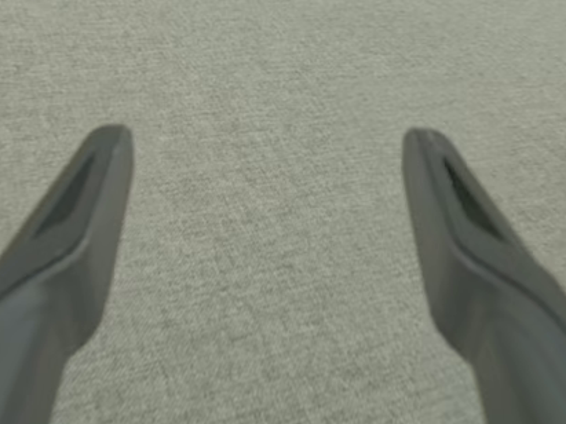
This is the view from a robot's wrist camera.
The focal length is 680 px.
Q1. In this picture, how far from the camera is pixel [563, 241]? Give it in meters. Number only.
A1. 0.24

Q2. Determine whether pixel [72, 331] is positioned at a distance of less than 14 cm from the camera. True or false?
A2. true

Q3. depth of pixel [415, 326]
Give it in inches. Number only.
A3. 8

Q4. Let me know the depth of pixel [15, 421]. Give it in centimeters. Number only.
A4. 7

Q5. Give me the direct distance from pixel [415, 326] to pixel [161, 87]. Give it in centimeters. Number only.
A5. 12

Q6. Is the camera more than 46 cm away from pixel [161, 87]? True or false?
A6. false

